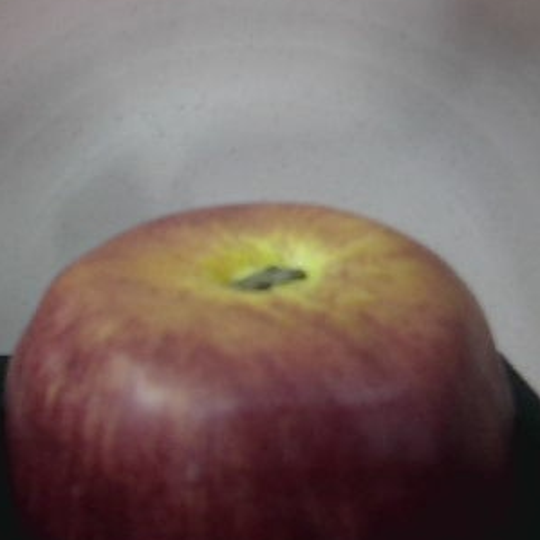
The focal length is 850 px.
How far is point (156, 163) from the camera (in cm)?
17.7
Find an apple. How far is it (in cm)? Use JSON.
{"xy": [260, 410], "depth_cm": 10.8}
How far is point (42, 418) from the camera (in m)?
0.119
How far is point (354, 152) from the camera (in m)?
0.176
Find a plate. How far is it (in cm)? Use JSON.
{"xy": [369, 58], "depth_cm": 16.6}
